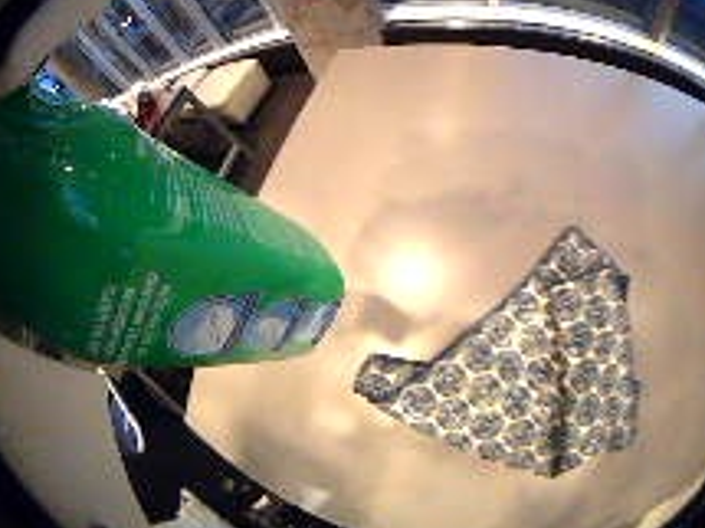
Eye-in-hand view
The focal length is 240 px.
| the point at 280,34 or the point at 549,352 farther away | point at 280,34 |
| nearer to lens (the point at 434,339 / the point at 175,100) | point at 434,339 |
| the point at 500,283 depth (from camera) (m) | 0.287 |
| nearer item, the point at 211,44 vs the point at 529,24 | point at 529,24 |
| distance from the point at 175,100 to the point at 280,34 (m) | 1.143 |
